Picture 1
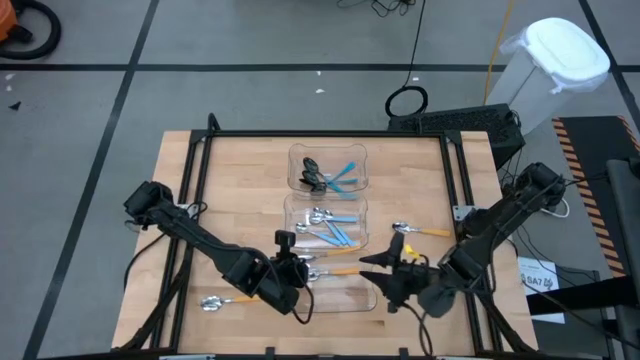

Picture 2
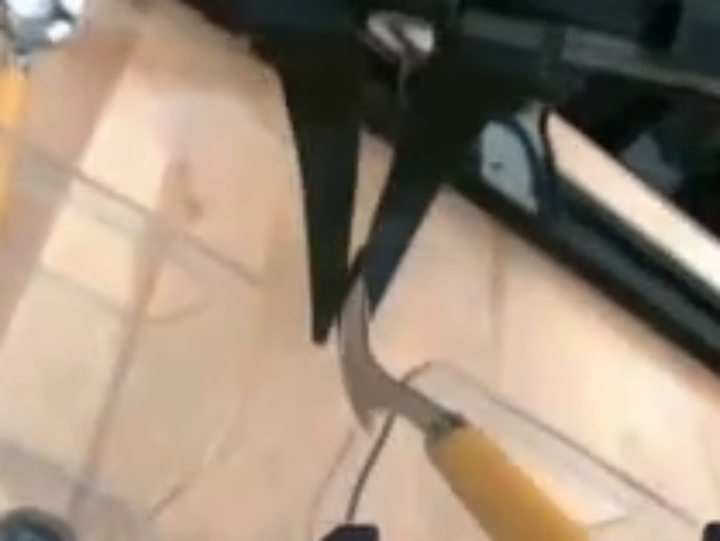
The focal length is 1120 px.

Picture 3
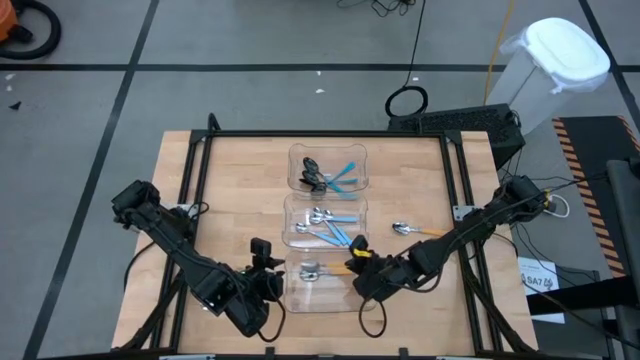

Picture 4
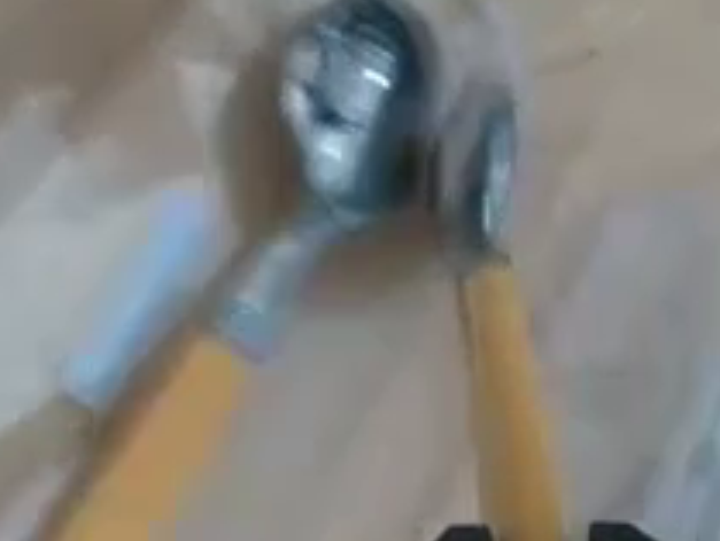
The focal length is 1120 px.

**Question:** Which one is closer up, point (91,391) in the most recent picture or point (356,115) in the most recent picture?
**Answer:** Point (91,391) in the most recent picture, I think.

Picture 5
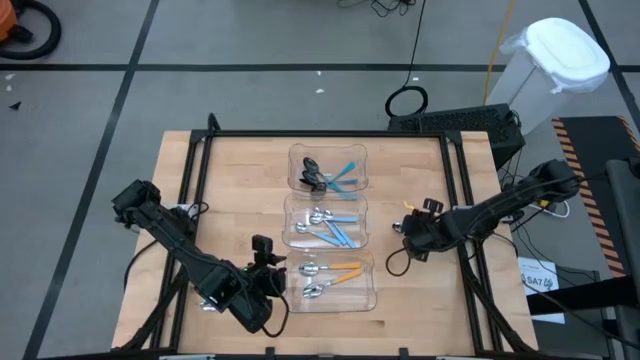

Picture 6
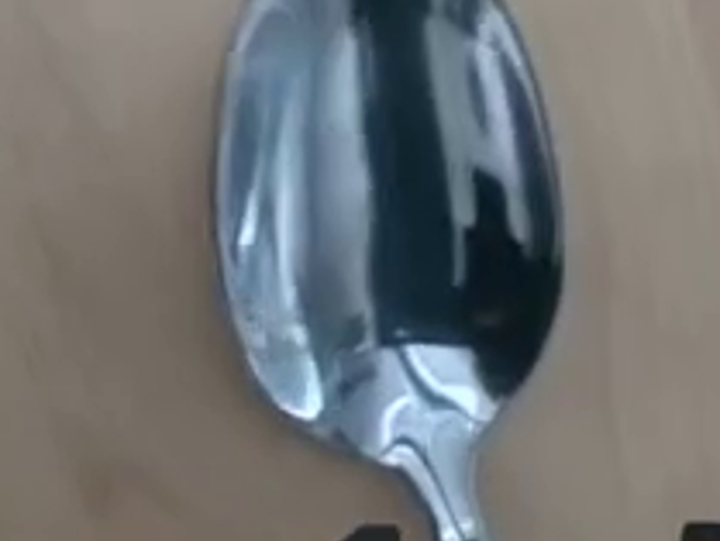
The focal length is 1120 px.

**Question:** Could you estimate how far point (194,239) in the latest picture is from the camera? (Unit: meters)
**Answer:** Somewhere near 0.128 m.

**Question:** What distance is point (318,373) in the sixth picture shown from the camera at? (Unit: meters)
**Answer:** It's about 0.123 m away.

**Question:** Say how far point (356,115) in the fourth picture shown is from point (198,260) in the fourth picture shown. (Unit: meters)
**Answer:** Close to 0.048 m.

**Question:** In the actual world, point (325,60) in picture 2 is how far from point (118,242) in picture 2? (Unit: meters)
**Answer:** 0.238 m or so.

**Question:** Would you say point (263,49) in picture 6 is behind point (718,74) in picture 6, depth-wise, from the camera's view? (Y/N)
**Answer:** N.

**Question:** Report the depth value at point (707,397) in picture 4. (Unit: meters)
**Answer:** It's 0.300 m away.

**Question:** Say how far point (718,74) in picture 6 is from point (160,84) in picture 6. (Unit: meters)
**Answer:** roughly 0.070 m

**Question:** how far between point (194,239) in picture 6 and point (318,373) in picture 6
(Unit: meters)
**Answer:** roughly 0.021 m

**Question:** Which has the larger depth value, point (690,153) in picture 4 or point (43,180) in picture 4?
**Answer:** Probably point (690,153) in picture 4.

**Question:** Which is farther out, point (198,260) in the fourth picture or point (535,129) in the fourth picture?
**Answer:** Point (535,129) in the fourth picture, it's more distant.

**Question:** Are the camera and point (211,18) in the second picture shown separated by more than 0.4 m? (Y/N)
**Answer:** Y.

